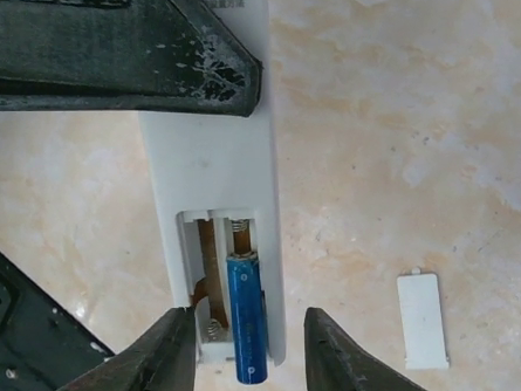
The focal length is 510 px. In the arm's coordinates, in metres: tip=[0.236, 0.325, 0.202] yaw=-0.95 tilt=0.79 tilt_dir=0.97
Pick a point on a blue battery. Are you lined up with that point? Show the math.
Blue battery: at (247, 327)
Going straight down, the gripper lands at: (256, 308)
Error right in the picture ~ -0.002 m
Error up in the picture ~ -0.007 m
Picture right, in the arm's axes = (cos(yaw), sin(yaw)) = (cos(-0.95), sin(-0.95)) = (0.582, -0.813)
Picture up, in the arm's axes = (-sin(yaw), cos(yaw)) = (0.813, 0.582)
Move = error right * picture right + error up * picture up = -0.002 * (0.582, -0.813) + (-0.007) * (0.813, 0.582) = (-0.007, -0.002) m
New position = tip + move = (0.236, 0.325) + (-0.007, -0.002) = (0.229, 0.323) m
Distance to move = sqrt((-0.007)**2 + (-0.002)**2) = 0.007 m
Lined up (within 0.02 m)? 0.007 < 0.02, so yes
